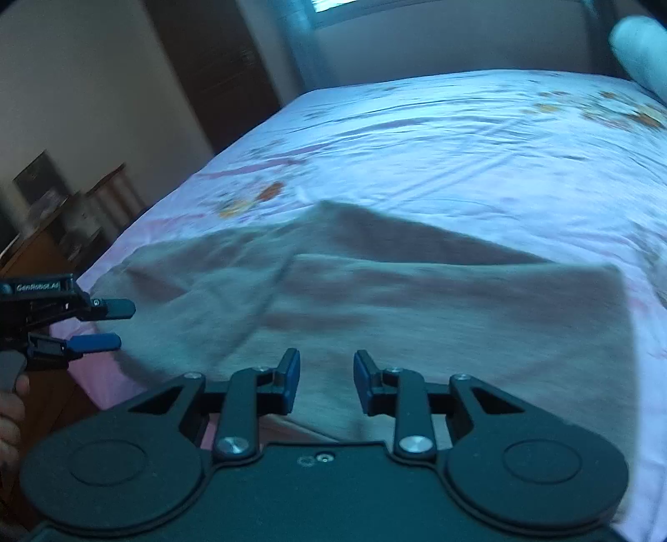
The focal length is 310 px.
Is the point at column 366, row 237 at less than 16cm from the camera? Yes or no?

No.

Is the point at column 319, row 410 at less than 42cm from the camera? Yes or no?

Yes.

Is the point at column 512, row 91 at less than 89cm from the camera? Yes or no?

Yes.

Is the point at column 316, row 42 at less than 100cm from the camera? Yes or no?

No.

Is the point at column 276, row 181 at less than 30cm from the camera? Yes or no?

No.

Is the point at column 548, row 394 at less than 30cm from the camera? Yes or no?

Yes.

